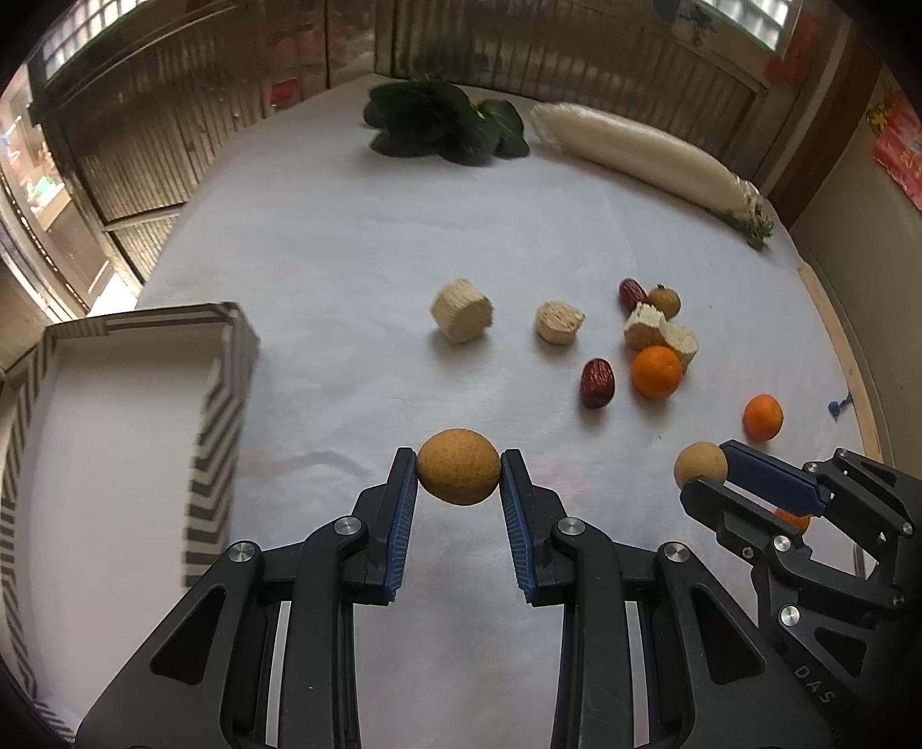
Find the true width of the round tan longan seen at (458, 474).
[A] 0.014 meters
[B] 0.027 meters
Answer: B
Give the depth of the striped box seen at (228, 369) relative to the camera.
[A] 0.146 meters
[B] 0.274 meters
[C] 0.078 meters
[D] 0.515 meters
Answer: A
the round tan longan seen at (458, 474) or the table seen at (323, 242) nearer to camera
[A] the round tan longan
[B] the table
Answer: A
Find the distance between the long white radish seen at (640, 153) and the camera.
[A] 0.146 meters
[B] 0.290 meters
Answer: B
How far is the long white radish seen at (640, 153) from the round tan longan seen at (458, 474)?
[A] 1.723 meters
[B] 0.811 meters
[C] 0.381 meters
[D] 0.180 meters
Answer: C
